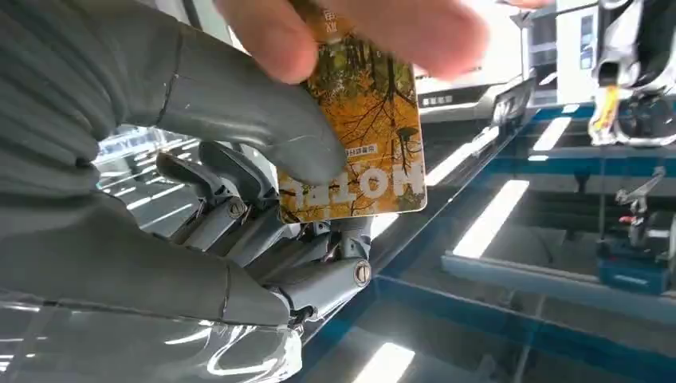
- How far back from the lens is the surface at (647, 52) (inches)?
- 50.7 in
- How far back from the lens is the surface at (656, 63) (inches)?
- 50.8 in
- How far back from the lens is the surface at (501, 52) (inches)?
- 250.2 in
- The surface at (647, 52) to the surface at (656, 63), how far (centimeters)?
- 5.4 cm
